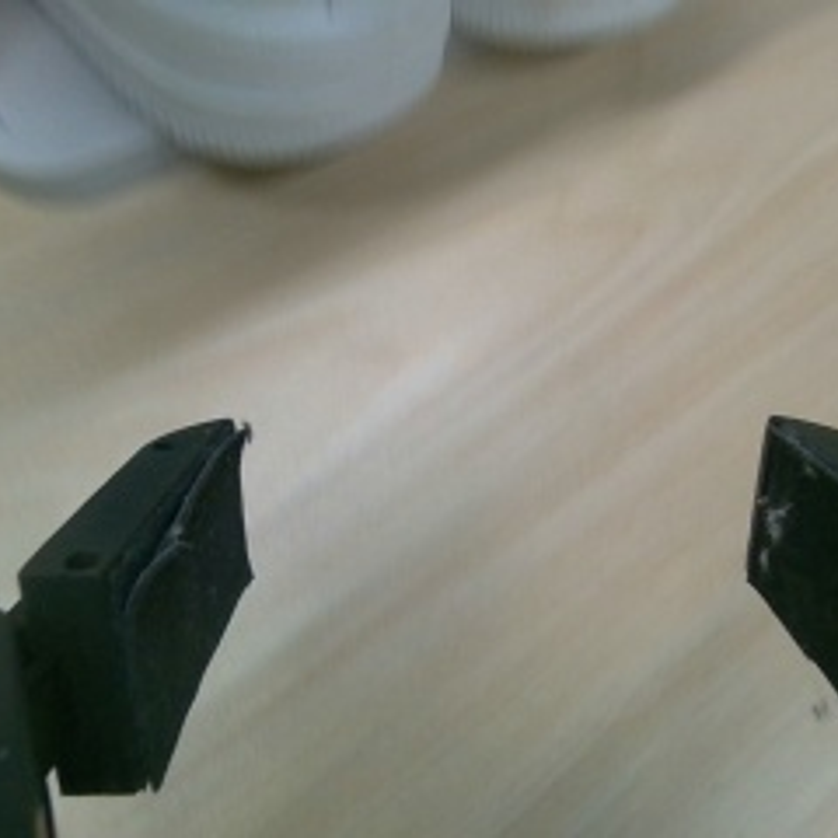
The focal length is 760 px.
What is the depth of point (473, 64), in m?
0.224
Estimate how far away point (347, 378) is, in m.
0.182
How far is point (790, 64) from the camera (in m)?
0.245
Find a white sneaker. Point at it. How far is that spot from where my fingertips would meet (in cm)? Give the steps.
Where the fingertips would meet: at (490, 469), depth ≈ 11.4 cm
White sneaker: at (270, 78), depth ≈ 15.8 cm
Ahead = object depth − fingertip depth = 15.8 − 11.4 = 4.4 cm
Right of the fingertips ≈ -4.2 cm
Down from the fingertips ≈ -7.9 cm
Total distance = √(ahead² + right² + down²) = √(4.4² + (-4.2)² + (-7.9)²) = 10.0 cm
